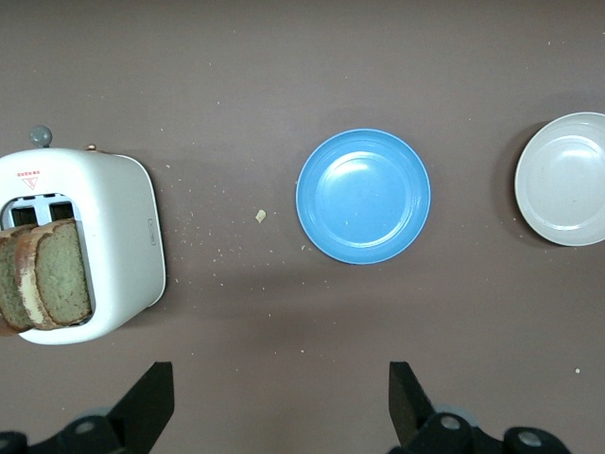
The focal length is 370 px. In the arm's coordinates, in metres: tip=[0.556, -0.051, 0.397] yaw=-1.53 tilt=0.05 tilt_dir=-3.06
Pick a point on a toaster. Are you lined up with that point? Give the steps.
Toaster: at (101, 189)
Spot straight below the gripper: (298, 236)
Error right in the picture ≈ -0.219 m
Error up in the picture ≈ 0.079 m
Picture right, in the arm's axes = (cos(yaw), sin(yaw)) = (cos(-1.53), sin(-1.53)) = (0.041, -0.999)
Picture up, in the arm's axes = (-sin(yaw), cos(yaw)) = (0.999, 0.041)
Move = error right × picture right + error up × picture up = -0.219 × (0.041, -0.999) + 0.079 × (0.999, 0.041) = (0.070, 0.222) m
New position = tip + move = (0.556, -0.051) + (0.070, 0.222) = (0.626, 0.171) m
Length of the move = √(0.070² + 0.222²) = 0.233 m
Lined up (within 0.02 m)? 0.233 ≥ 0.02, so no
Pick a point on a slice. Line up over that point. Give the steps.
Slice: at (51, 278)
Spot straight below the gripper: (298, 236)
Error right in the picture ≈ -0.241 m
Error up in the picture ≈ -0.006 m
Picture right, in the arm's axes = (cos(yaw), sin(yaw)) = (cos(-1.53), sin(-1.53)) = (0.041, -0.999)
Picture up, in the arm's axes = (-sin(yaw), cos(yaw)) = (0.999, 0.041)
Move = error right × picture right + error up × picture up = -0.241 × (0.041, -0.999) + (-0.006) × (0.999, 0.041) = (-0.016, 0.241) m
New position = tip + move = (0.556, -0.051) + (-0.016, 0.241) = (0.540, 0.190) m
Length of the move = √((-0.016)² + 0.241²) = 0.242 m
Already lined up (within 0.02 m)? 0.242 ≥ 0.02, so no
